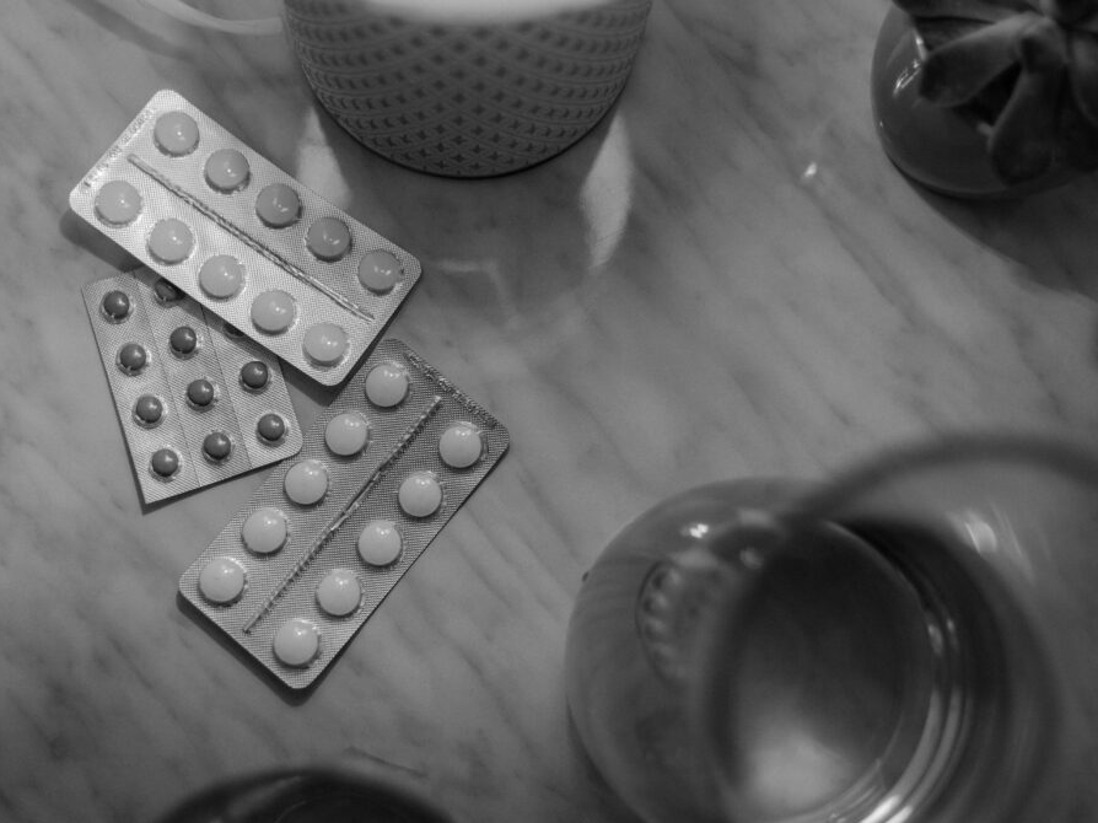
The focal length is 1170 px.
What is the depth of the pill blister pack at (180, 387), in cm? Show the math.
Edges: (140, 270), (205, 488)
Physical size: about 7.8 cm
Apparent size = sqrt((205 - 140)^2 + (488 - 270)^2) = 227 px
Depth = focal length * physical size / apparent size = 1170 * 7.8 / 227 = 40.2 cm
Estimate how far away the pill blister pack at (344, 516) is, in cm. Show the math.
Edges: (457, 388), (236, 646)
Physical size: about 11.5 cm
Apparent size = sqrt((457 - 236)^2 + (646 - 388)^2) = 340 px
Depth = focal length * physical size / apparent size = 1170 * 11.5 / 340 = 39.6 cm
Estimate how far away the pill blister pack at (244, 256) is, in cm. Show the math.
Edges: (111, 145), (381, 331)
Physical size: about 11.3 cm
Apparent size = sqrt((381 - 111)^2 + (331 - 145)^2) = 328 px
Depth = focal length * physical size / apparent size = 1170 * 11.3 / 328 = 40.3 cm
